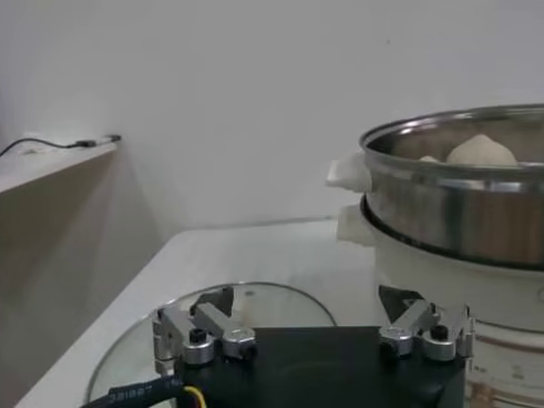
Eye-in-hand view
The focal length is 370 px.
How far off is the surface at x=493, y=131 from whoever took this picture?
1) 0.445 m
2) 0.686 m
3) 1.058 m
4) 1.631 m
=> 1
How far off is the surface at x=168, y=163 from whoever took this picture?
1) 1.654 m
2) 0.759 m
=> 2
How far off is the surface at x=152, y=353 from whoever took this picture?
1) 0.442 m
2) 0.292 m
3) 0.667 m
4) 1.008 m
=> 1
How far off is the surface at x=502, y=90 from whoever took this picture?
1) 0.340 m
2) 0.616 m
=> 2
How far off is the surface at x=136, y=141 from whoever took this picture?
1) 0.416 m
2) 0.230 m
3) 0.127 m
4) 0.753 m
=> 4
